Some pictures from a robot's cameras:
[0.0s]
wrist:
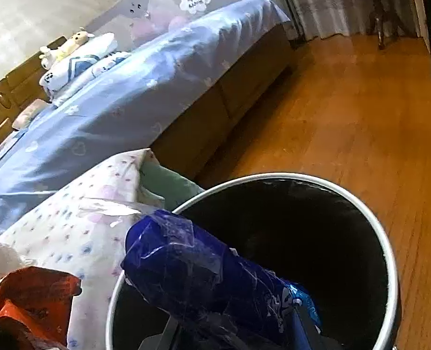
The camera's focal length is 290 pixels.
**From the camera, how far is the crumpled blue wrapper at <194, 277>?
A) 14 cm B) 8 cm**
B

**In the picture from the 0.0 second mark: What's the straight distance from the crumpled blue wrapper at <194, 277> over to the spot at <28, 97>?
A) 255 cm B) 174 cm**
A

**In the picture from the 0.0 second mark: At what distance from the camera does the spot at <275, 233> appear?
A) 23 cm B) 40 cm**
A

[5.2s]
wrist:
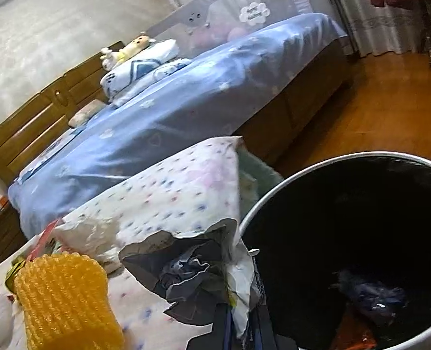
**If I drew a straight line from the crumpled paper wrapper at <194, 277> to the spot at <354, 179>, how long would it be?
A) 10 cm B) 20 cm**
B

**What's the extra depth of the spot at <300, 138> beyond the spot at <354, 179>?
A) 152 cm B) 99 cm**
B

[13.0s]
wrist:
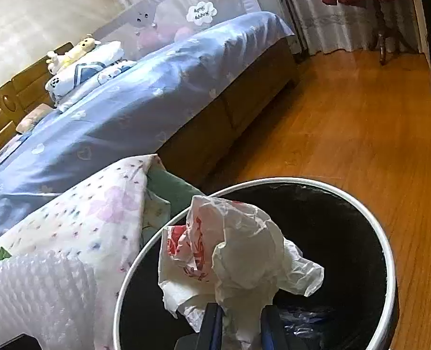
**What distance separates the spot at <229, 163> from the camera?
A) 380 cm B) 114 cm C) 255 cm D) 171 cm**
B

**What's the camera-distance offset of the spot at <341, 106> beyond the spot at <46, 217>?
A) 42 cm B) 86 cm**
B

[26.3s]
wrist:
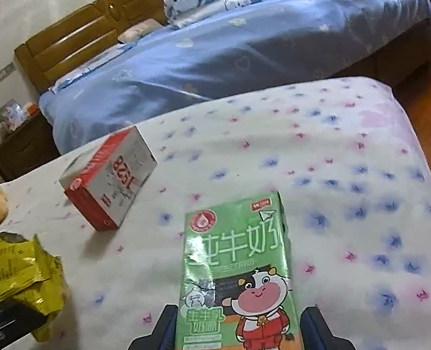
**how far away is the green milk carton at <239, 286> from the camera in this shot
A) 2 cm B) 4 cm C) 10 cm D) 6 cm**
C

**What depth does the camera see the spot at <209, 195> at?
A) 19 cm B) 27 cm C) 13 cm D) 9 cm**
A

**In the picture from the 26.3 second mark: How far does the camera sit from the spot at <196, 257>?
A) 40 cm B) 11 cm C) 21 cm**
B

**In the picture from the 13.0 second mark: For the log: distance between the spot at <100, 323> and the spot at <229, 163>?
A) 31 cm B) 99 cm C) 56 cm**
B

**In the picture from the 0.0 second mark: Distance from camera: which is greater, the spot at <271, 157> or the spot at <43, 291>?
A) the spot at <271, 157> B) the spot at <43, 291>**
A

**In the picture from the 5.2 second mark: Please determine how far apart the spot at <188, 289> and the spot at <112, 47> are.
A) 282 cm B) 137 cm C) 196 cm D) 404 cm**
A

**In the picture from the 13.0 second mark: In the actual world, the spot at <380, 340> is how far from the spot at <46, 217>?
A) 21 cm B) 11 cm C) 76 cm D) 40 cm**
D

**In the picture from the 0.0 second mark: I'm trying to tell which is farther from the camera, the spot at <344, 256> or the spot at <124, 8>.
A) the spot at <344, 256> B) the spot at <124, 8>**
B

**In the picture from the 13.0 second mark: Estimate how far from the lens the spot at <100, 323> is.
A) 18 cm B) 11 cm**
A

